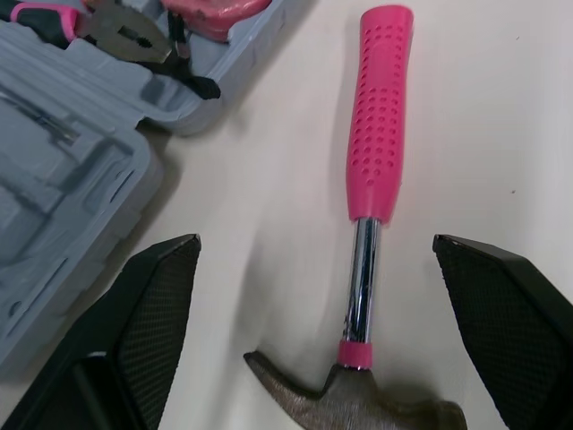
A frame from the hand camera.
**Question:** Depth reading at pixel 507,370, in inches? Round it. Number only.
**Answer:** 3

**Question:** depth check: pixel 448,105 vs pixel 351,369, which is farther
**Answer:** pixel 448,105

**Question:** How big is the depth gap between pixel 179,200 and pixel 474,227, in inches? Round it. Number only.
**Answer:** 1

**Question:** What depth would a depth sensor at the camera report for pixel 379,241, in inches? Round it. Number only.
**Answer:** 5

**Question:** From this vantage point, how far off is pixel 41,315, in inches? Round it. Number only.
**Answer:** 5

**Question:** Tell me the distance between pixel 379,241 and pixel 41,315. (in inches) Round it. Number only.
**Answer:** 5

